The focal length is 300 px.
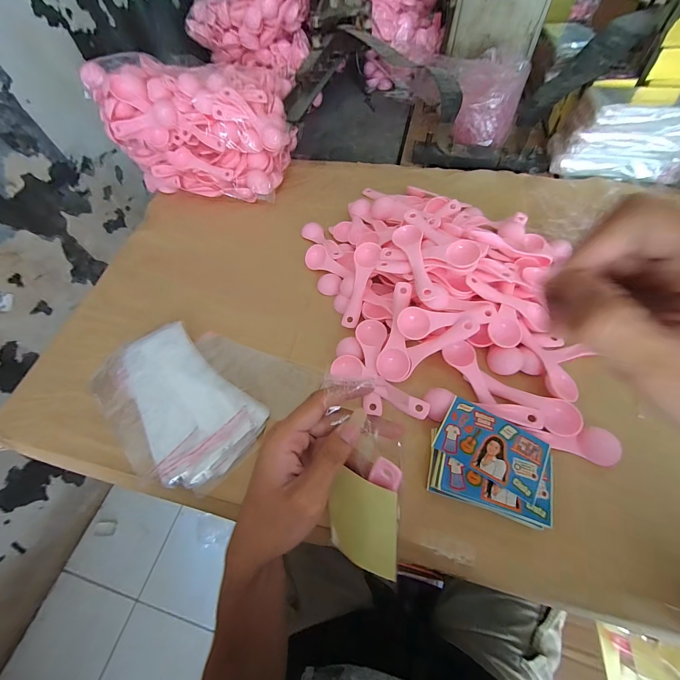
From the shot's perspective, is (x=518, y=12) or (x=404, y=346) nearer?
(x=404, y=346)

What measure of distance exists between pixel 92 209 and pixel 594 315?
121.3cm

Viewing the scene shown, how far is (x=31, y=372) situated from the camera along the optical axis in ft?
1.249

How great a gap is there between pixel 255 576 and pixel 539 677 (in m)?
0.485

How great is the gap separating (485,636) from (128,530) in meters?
1.179

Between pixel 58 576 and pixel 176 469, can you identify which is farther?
pixel 58 576

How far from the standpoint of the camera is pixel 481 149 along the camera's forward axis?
56.1cm

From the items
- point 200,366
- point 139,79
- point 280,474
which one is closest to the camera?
point 280,474

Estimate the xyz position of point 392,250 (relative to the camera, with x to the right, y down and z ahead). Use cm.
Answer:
(6.5, -11.0, 36.7)

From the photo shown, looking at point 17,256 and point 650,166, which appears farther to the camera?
point 17,256

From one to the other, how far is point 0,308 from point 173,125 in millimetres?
681

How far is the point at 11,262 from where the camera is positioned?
29.16 inches

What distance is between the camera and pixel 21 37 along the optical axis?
2.323ft

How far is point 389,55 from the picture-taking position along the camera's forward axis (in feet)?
2.041

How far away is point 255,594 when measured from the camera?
230 millimetres

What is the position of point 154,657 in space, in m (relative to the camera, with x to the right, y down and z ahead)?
(-0.585, 1.003, 0.940)

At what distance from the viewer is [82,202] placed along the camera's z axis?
0.869 meters

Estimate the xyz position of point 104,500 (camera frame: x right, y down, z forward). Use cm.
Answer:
(-87.7, 59.6, 110.7)

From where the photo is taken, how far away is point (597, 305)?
118 mm

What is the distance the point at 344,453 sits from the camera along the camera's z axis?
0.209 meters

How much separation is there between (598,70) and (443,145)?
258mm

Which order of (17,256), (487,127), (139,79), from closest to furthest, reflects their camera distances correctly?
(139,79) < (487,127) < (17,256)

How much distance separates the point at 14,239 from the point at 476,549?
1132 millimetres
